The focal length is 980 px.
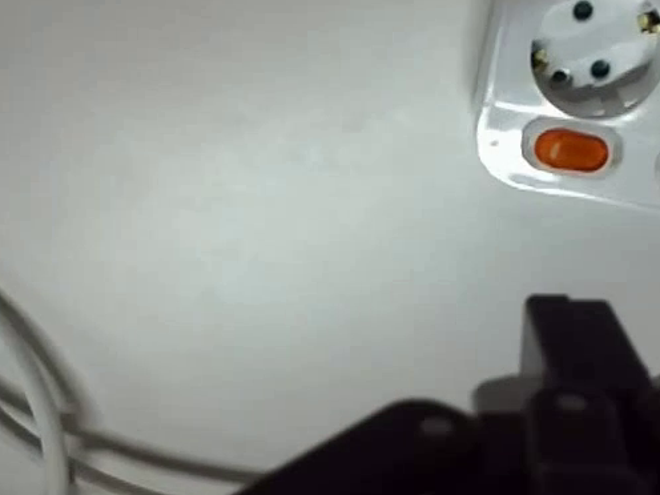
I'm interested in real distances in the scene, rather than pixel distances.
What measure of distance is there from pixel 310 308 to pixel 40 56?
129 mm

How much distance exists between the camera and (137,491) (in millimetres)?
387

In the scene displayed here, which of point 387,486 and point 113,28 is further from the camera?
point 113,28

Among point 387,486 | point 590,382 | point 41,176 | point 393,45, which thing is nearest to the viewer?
point 387,486

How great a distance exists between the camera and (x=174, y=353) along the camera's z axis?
0.380m

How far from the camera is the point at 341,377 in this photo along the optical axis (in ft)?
1.244

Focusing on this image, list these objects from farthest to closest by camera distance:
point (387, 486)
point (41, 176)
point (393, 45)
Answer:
point (41, 176)
point (393, 45)
point (387, 486)

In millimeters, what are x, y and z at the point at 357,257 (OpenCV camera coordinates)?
(10, 4, 357)

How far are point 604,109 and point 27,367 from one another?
0.228m

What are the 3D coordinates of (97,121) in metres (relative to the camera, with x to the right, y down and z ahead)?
(-0.079, -0.043, 0.343)

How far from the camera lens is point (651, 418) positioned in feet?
0.403

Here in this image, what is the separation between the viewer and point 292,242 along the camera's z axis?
357 millimetres

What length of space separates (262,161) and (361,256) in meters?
0.050

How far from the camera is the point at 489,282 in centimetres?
35.7

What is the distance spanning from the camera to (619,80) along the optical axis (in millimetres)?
296

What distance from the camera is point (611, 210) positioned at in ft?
1.122

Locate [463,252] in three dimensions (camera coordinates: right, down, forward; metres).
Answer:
(0.049, 0.002, 0.353)

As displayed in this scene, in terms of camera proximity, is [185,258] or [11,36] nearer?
[11,36]

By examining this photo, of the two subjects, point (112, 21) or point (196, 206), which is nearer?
point (112, 21)

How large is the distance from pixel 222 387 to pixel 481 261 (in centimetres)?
11.3

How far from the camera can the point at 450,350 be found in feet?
1.217
